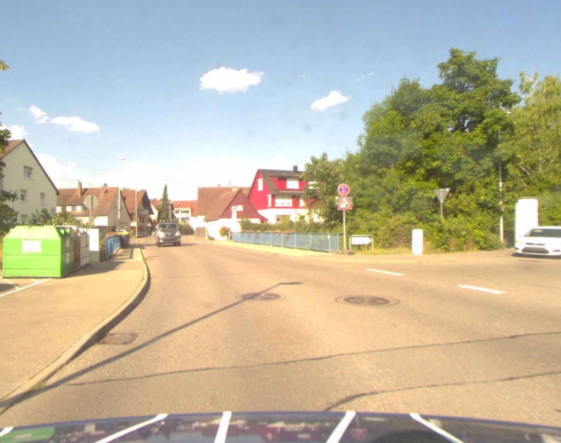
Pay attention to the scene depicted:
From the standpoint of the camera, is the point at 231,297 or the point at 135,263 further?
the point at 135,263

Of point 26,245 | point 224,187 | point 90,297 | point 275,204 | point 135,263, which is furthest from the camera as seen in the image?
point 224,187

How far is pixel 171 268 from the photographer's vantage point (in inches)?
549

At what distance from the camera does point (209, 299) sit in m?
8.26

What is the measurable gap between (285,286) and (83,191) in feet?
218

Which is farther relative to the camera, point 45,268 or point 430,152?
point 430,152

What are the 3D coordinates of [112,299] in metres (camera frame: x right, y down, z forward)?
(-3.70, 1.71, 7.45)

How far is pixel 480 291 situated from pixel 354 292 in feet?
9.34

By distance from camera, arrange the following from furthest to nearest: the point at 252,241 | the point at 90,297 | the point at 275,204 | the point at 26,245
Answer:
the point at 275,204 → the point at 252,241 → the point at 26,245 → the point at 90,297

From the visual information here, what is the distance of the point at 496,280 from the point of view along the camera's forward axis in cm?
1121

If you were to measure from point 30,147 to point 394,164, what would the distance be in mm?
36509

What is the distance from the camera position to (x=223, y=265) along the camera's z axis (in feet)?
47.5

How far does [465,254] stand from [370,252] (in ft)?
19.0

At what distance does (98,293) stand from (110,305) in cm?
147

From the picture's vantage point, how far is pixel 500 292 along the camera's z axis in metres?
9.16

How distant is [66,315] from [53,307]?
35.5 inches

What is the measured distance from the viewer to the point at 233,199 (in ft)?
168

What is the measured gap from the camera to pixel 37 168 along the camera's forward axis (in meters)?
37.7

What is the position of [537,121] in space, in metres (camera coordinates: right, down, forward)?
(19.59, -7.72, 32.18)

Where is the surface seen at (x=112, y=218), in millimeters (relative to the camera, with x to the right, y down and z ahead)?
(-30593, -534, 61733)

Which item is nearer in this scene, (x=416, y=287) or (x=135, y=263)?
(x=416, y=287)

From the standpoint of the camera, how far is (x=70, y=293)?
26.0ft

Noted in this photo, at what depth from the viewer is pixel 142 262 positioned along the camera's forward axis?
15271 mm
